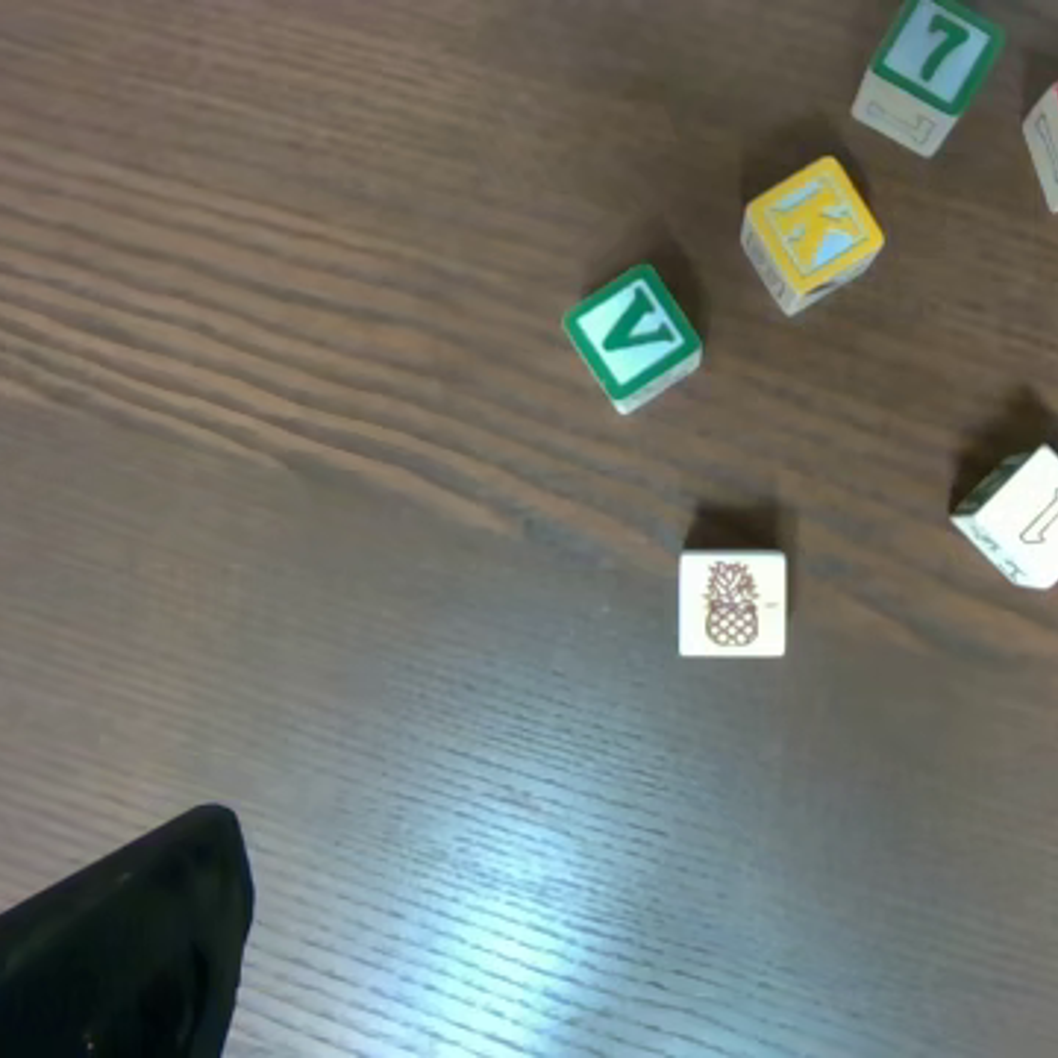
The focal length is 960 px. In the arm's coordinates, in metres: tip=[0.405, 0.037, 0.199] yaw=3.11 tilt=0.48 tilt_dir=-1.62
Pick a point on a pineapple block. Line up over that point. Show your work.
Pineapple block: pixel (733, 583)
Going straight down, the gripper lands at: (663, 654)
Gap right in the picture ≈ 0.020 m
Gap up in the picture ≈ 0.024 m
Picture right, in the arm's axes = (cos(yaw), sin(yaw)) = (cos(3.11), sin(3.11)) = (-1.000, 0.032)
Picture up, in the arm's axes = (-sin(yaw), cos(yaw)) = (-0.032, -1.000)
Move = gap right · picture right + gap up · picture up = 0.020 · (-1.000, 0.032) + 0.024 · (-0.032, -1.000) = (-0.021, -0.023) m
Target = tip + move = (0.405, 0.037) + (-0.021, -0.023) = (0.384, 0.014) m
Length of the move = √((-0.021)² + (-0.023)²) = 0.031 m
Lined up before the move (within 0.02 m)? 0.031 ≥ 0.02, so no
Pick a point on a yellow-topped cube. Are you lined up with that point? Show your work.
Yellow-topped cube: pixel (812, 233)
Going straight down, the gripper lands at: (663, 654)
Gap right in the picture ≈ 0.041 m
Gap up in the picture ≈ 0.123 m
Picture right, in the arm's axes = (cos(yaw), sin(yaw)) = (cos(3.11), sin(3.11)) = (-1.000, 0.032)
Picture up, in the arm's axes = (-sin(yaw), cos(yaw)) = (-0.032, -1.000)
Move = gap right · picture right + gap up · picture up = 0.041 · (-1.000, 0.032) + 0.123 · (-0.032, -1.000) = (-0.045, -0.122) m
Target = tip + move = (0.405, 0.037) + (-0.045, -0.122) = (0.360, -0.085) m
Length of the move = √((-0.045)² + (-0.122)²) = 0.130 m
Lined up (within 0.02 m)? 0.130 ≥ 0.02, so no
